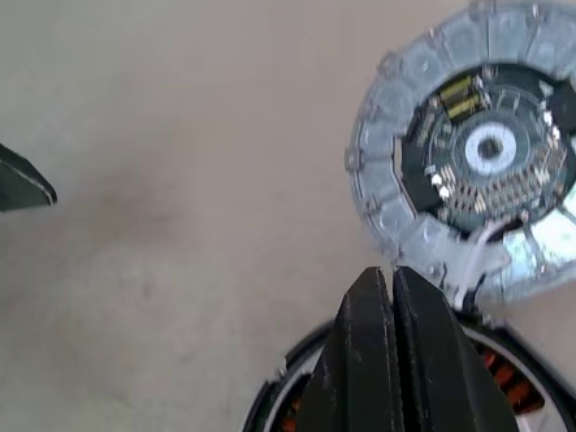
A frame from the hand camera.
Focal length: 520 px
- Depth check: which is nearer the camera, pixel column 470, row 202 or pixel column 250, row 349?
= pixel column 470, row 202
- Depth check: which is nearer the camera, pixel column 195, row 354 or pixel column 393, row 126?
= pixel column 393, row 126
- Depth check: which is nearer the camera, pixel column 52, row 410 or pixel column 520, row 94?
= pixel column 520, row 94
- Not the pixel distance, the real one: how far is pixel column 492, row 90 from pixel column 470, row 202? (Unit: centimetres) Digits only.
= 3.3
